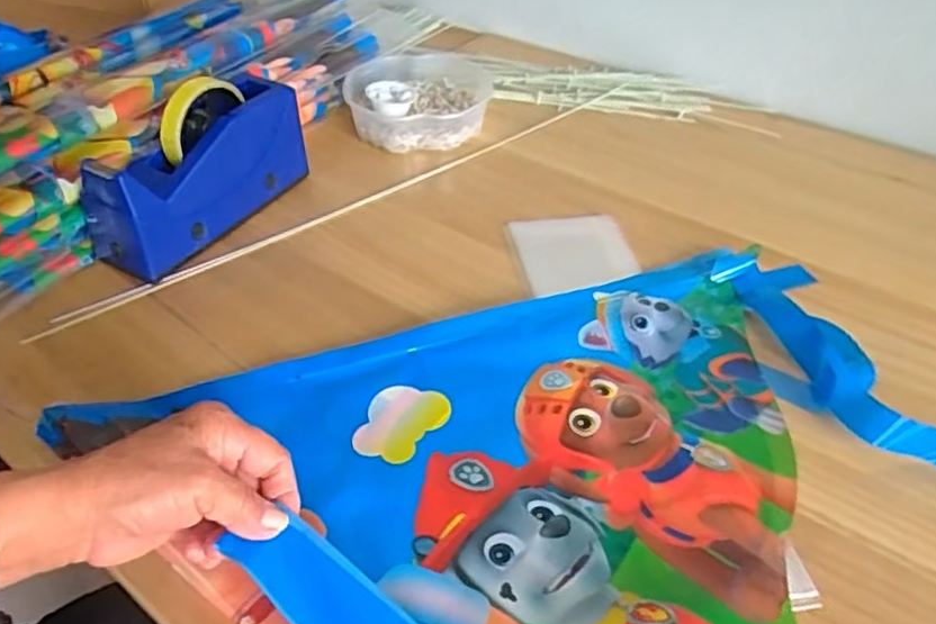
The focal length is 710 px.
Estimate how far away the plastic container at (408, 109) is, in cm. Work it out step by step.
Edges: (343, 98), (492, 89)
Physical span: about 16.7 cm
Span in the image = sqrt((492 - 343)^2 + (98 - 89)^2) = 149 px
Distance from the camera = focal length * physical span / span in the image = 710 * 16.7 / 149 = 79.6 cm
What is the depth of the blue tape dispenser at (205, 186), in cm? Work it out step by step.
Edges: (92, 241), (299, 119)
Physical span: about 21.0 cm
Span in the image = sqrt((299 - 92)^2 + (241 - 119)^2) = 240 px
Distance from the camera = focal length * physical span / span in the image = 710 * 21.0 / 240 = 62.1 cm
